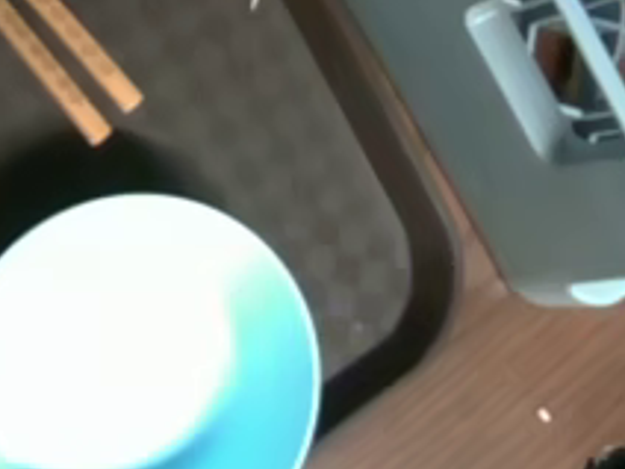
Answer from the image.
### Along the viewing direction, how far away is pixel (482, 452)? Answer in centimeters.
41.5 cm or so.

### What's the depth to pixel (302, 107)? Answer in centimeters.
37.3 cm or so.

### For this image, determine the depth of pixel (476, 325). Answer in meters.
The camera is 0.414 m from pixel (476, 325).

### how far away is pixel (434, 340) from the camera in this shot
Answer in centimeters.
That's 39.1 cm.

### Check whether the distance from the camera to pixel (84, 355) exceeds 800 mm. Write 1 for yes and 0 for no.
0

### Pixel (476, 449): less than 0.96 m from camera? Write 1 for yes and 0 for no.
1

